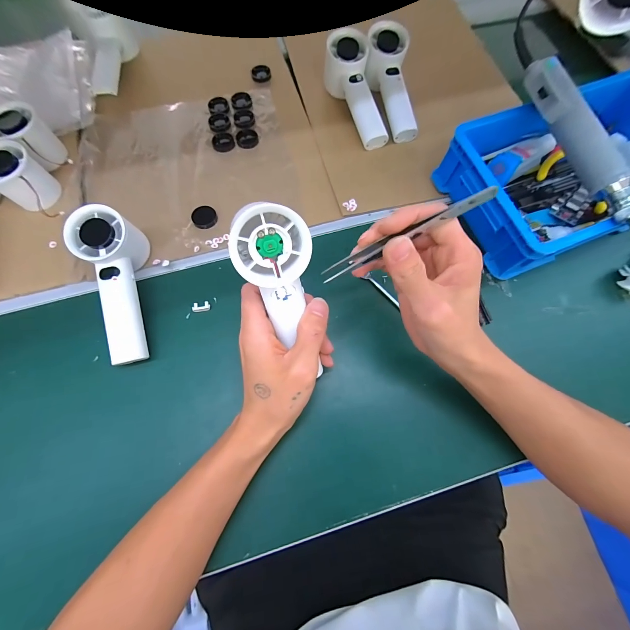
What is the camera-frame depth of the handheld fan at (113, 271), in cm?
30.7
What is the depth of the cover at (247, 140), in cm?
39.9
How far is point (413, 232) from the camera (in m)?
0.199
